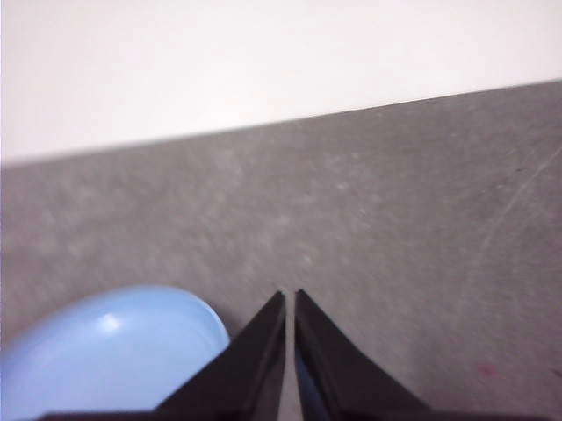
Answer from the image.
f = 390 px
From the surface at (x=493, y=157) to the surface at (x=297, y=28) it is 35.9cm.
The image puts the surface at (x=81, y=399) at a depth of 27.4cm.
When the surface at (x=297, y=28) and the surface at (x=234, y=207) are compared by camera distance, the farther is the surface at (x=297, y=28).
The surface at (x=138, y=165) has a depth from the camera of 69.2cm.
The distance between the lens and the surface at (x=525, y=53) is 59.1cm.
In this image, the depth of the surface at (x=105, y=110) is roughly 76.8cm.
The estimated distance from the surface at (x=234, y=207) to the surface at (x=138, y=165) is 29.4cm.
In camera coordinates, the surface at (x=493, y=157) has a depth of 45.9cm.
